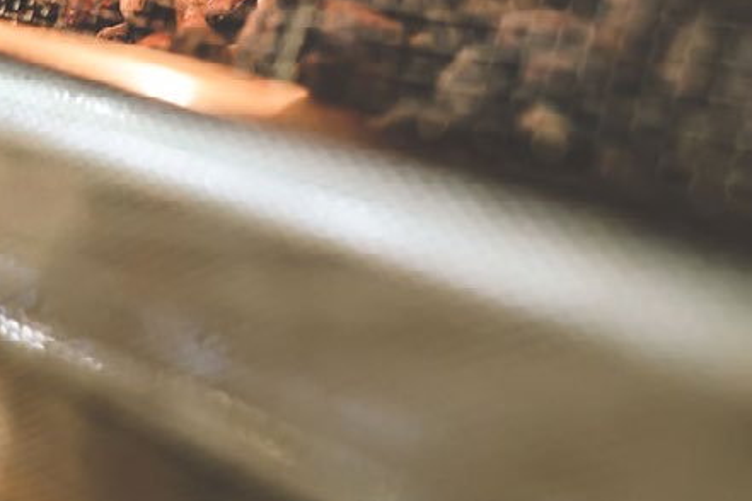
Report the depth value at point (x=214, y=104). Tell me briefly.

Estimated at 343 millimeters.

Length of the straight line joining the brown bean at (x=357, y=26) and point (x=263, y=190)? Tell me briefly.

That's roughly 66 millimeters.

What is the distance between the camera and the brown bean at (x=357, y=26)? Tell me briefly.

380 millimeters.

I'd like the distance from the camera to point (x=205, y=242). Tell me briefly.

Roughly 335 millimeters.

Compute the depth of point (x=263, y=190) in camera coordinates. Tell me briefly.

It's 328 millimeters away.

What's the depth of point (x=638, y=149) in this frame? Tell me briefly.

I'd say 330 millimeters.

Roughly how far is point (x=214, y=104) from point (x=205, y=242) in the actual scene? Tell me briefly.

approx 28 millimeters

